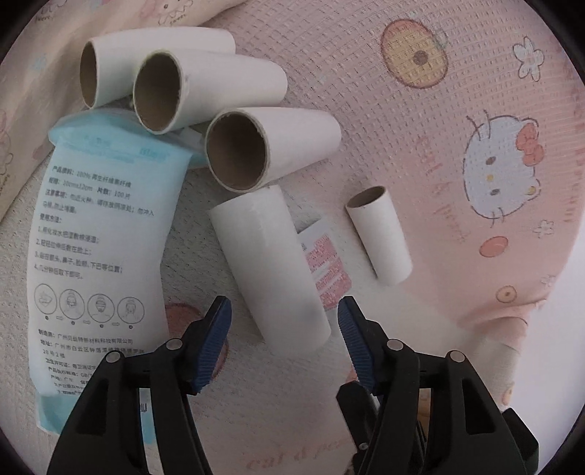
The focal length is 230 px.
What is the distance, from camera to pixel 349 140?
183mm

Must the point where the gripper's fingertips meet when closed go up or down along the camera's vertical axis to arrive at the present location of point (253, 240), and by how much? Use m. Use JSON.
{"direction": "up", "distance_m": 0.036}

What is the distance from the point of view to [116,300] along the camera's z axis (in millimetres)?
62

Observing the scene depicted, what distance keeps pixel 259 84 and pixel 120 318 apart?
137 mm

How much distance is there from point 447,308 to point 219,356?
1.604ft

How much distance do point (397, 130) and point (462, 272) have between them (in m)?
0.321

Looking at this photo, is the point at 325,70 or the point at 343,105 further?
the point at 343,105

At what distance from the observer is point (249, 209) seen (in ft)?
0.357

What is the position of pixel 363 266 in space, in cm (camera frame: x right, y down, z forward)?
(7.7, 2.4, 22.3)

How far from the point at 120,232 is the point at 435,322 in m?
0.504

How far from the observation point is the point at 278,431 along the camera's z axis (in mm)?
142

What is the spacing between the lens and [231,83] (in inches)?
3.47

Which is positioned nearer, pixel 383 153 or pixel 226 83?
pixel 226 83

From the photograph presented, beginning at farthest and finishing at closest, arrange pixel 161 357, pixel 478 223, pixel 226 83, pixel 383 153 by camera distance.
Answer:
pixel 478 223 → pixel 383 153 → pixel 226 83 → pixel 161 357

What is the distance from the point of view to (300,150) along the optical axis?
4.36 inches

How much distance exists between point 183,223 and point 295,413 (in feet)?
0.580

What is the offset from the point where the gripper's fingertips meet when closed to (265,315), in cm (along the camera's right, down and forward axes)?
(-1.2, 0.3, -1.7)

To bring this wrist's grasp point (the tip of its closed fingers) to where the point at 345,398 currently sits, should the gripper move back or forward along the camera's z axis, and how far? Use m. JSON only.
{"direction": "back", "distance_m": 0.033}

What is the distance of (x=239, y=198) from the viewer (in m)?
0.106

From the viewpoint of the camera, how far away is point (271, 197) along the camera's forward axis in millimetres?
116

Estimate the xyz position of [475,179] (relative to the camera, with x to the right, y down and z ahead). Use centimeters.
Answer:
(23.0, -7.9, 19.7)

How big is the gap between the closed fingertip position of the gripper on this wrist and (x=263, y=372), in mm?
63

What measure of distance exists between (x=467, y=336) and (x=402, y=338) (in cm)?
31.0

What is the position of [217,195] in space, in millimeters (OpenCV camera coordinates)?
(-46, -31, 137)

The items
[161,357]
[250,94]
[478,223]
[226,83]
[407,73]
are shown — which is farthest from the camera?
[478,223]

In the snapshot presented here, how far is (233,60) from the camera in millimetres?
86

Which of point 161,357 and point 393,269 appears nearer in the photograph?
point 161,357
